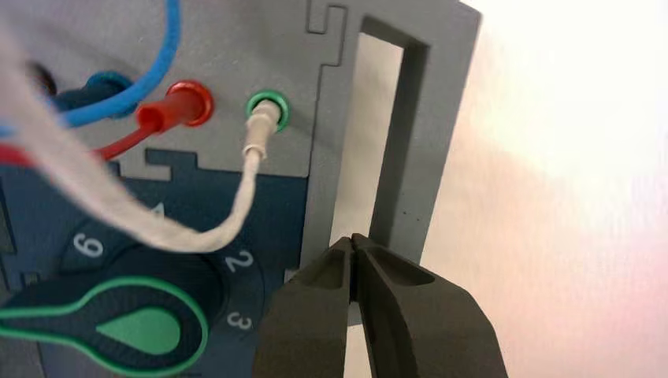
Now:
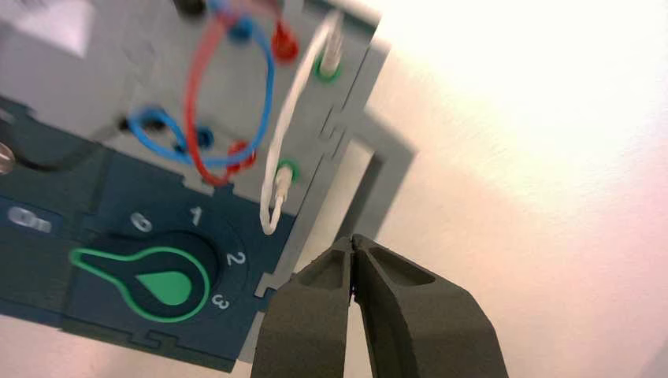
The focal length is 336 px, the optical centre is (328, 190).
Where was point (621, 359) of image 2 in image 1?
out of view
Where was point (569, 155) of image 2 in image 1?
out of view
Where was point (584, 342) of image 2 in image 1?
out of view
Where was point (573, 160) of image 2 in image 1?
out of view
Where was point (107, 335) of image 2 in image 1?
out of view
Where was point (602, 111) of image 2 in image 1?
out of view
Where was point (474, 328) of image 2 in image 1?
on the gripper
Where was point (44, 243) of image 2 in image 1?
out of view
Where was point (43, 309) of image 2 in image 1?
out of view
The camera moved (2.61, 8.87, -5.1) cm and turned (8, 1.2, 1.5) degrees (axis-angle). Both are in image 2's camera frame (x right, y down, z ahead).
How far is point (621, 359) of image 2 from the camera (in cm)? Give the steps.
Same point in image 1: out of view, so can't triangulate
Depth ≈ 25.0 cm
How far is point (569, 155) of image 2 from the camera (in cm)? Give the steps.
Same point in image 1: out of view, so can't triangulate
Depth ≈ 20.6 cm
